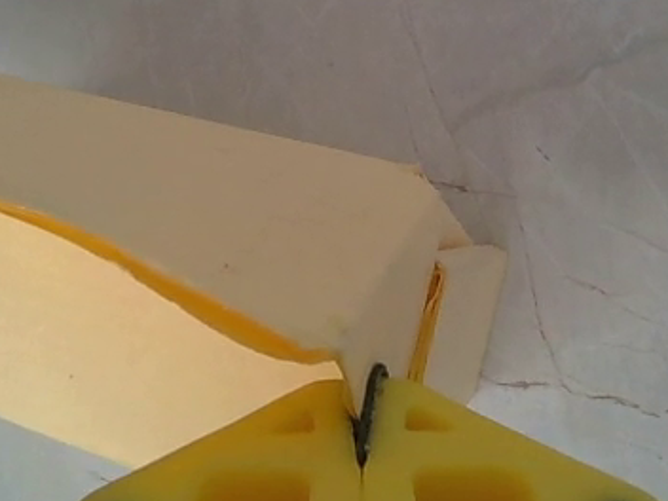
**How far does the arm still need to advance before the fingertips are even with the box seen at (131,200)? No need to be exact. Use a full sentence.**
Ignoring sideways offset, the box seen at (131,200) is ahead of the fingertips along the tool axis by 3 cm.

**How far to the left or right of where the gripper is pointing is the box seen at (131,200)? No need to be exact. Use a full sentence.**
The lateral move that lines the hand up with the box seen at (131,200) is 3 cm to the left.

